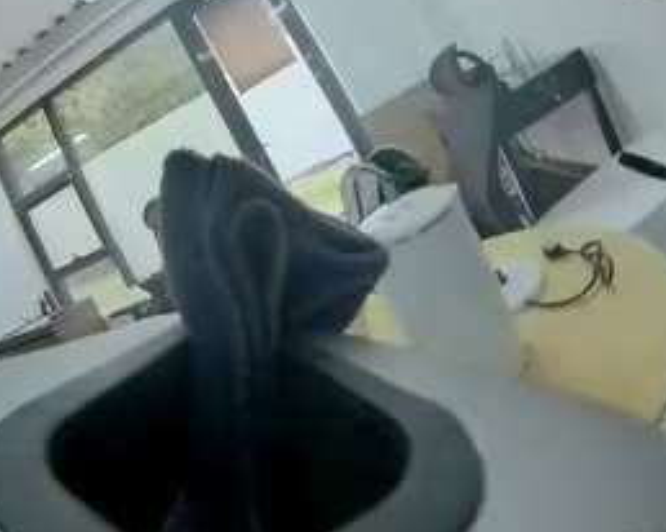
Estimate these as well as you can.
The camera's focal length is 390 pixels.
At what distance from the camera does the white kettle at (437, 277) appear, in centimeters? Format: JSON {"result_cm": 45.0}
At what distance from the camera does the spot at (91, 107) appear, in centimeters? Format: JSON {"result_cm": 283.9}
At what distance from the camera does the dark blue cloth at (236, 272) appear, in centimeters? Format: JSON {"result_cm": 9.1}
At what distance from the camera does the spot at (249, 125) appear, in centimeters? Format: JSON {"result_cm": 289.4}
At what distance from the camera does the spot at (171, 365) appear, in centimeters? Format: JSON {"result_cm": 9.0}
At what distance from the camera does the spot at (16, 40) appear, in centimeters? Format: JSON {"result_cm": 205.9}
